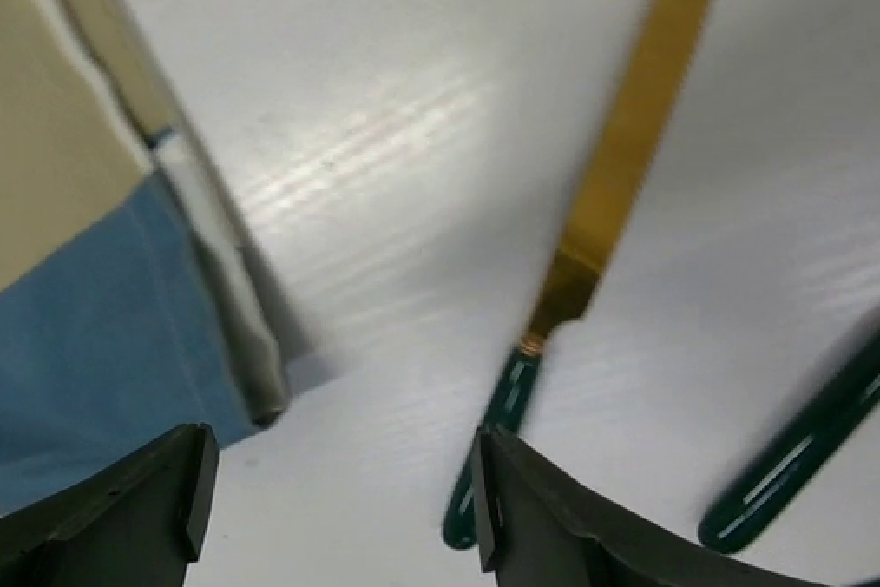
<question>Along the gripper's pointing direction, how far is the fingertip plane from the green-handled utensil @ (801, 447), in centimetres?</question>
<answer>1.9</answer>
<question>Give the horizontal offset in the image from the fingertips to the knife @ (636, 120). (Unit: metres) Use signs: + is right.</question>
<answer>0.072</answer>
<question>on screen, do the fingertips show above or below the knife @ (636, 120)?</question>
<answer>below</answer>
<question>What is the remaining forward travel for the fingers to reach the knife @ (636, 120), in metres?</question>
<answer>0.072</answer>
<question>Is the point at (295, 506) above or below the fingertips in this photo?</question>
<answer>below</answer>
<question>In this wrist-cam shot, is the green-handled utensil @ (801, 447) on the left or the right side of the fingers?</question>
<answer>right</answer>
